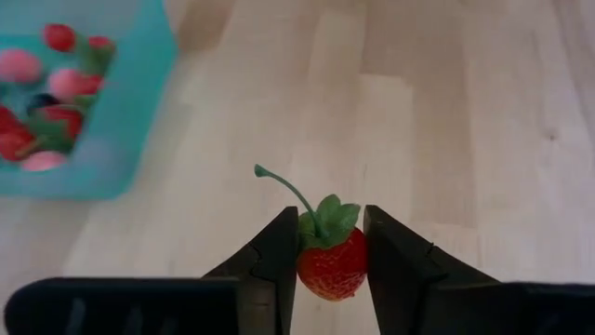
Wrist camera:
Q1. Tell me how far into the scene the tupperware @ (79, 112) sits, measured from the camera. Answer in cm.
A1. 23.8

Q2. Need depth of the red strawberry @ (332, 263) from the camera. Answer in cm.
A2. 8.8

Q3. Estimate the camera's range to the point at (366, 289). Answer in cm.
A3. 19.3

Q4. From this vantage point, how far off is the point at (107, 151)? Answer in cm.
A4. 19.6

